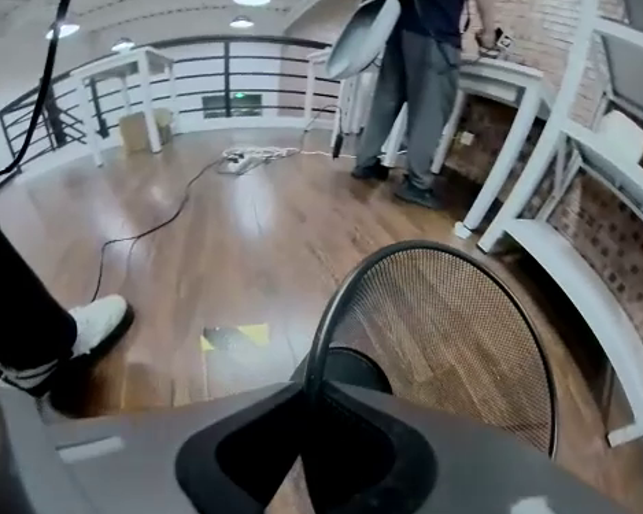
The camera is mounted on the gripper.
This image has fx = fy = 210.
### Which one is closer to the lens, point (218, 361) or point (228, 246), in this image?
point (218, 361)

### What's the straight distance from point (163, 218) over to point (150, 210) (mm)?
approx. 133 millimetres

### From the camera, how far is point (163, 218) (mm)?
approx. 690 millimetres

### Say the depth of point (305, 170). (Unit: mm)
approx. 1134 millimetres

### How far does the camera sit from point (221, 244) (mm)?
approx. 600 millimetres

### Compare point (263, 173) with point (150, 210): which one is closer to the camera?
point (150, 210)

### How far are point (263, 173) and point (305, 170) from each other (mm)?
approx. 226 millimetres

